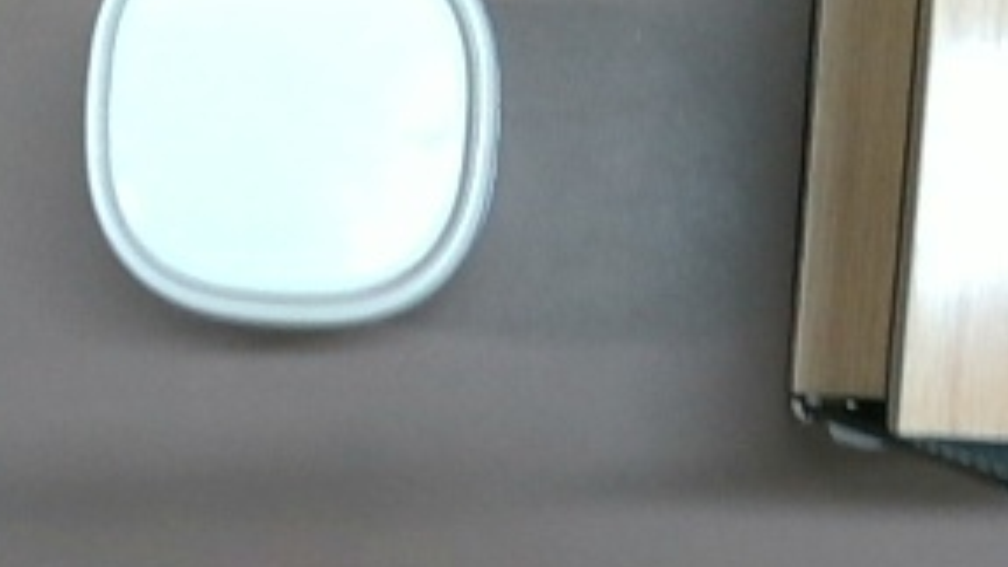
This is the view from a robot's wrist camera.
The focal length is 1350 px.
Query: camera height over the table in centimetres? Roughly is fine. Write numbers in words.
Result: fifty-seven centimetres
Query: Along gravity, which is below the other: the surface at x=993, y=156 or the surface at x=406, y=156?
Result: the surface at x=406, y=156
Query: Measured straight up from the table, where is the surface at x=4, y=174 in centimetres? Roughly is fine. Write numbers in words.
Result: zero centimetres
